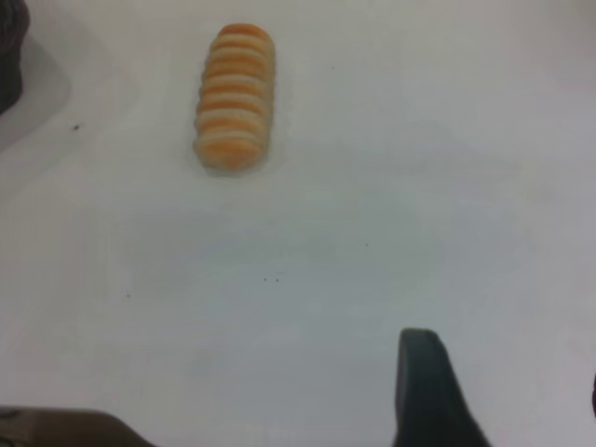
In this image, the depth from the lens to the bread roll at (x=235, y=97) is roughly 473 mm.
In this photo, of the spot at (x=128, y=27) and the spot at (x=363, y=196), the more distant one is the spot at (x=128, y=27).
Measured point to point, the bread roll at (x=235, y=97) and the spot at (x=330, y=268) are 163 mm apart.
